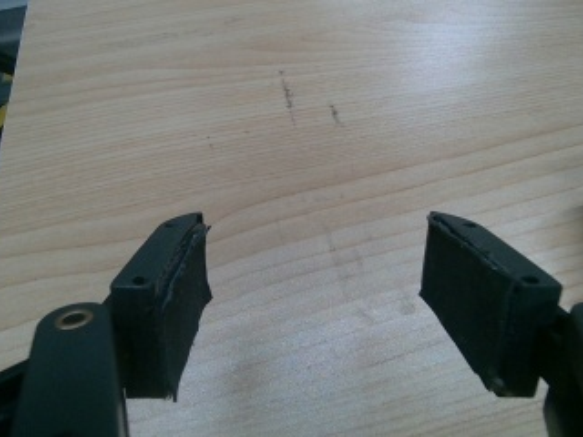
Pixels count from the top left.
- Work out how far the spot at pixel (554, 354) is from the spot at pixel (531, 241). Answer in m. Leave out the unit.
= 0.104
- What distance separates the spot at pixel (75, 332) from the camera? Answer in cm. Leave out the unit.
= 6.2
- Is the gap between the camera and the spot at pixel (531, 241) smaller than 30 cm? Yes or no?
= Yes.
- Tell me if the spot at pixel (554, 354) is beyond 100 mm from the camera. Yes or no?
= No.
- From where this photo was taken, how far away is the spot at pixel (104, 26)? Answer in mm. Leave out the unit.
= 246
